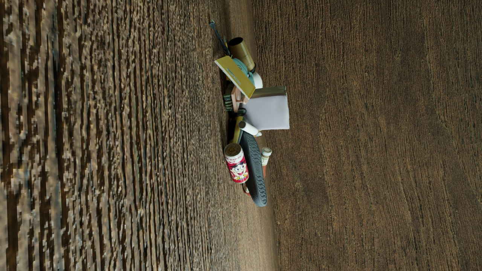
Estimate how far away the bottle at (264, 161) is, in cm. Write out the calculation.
Opposite edges: (270, 148), (247, 195)
Real span across the line of sight ≈ 18.4 cm
Apparent span = √((270 - 247)² + (195 - 148)²) = 52 px
Focal length ≈ 350 px
Distance from the camera = focal length · real span / apparent span = 350 · 18.4 / 52 = 123.8 cm
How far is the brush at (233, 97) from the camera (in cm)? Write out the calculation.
Opposite edges: (227, 85), (245, 103)
Real span across the line of sight ≈ 8.1 cm
Apparent span = √((245 - 227)² + (103 - 85)²) = 25 px
Distance from the camera = focal length · real span / apparent span = 350 · 8.1 / 25 = 113.4 cm
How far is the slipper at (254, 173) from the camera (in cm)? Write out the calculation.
Opposite edges: (247, 133), (259, 206)
Real span across the line of sight ≈ 23.9 cm
Apparent span = √((259 - 247)² + (206 - 133)²) = 74 px
Distance from the camera = focal length · real span / apparent span = 350 · 23.9 / 74 = 113.0 cm
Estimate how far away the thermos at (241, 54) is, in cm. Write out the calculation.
Opposite edges: (235, 37), (251, 71)
Real span across the line of sight ≈ 14.2 cm
Apparent span = √((251 - 235)² + (71 - 37)²) = 38 px
Distance from the camera = focal length · real span / apparent span = 350 · 14.2 / 38 = 130.8 cm
